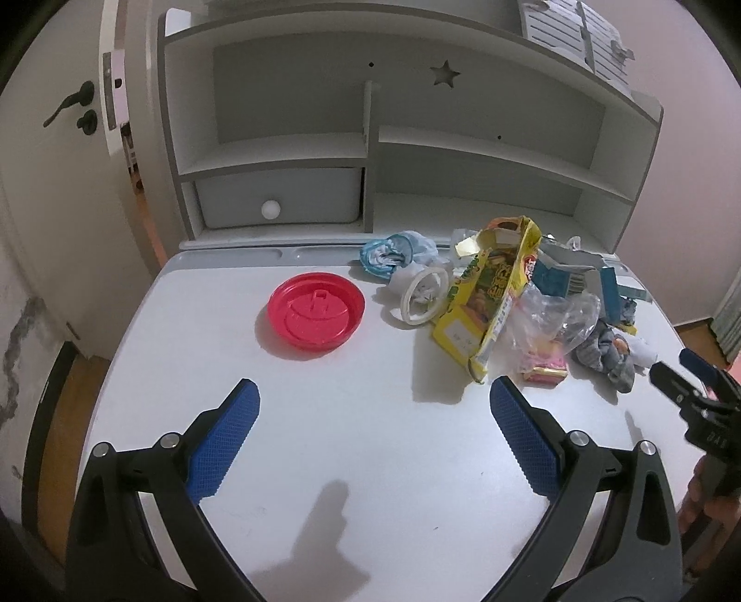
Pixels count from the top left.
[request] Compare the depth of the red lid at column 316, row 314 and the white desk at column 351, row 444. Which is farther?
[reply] the red lid
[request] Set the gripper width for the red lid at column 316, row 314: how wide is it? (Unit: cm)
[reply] about 8.9 centimeters
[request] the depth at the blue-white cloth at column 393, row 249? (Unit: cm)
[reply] about 32.0 centimeters
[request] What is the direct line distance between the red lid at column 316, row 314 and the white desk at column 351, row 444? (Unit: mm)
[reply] about 127 millimeters
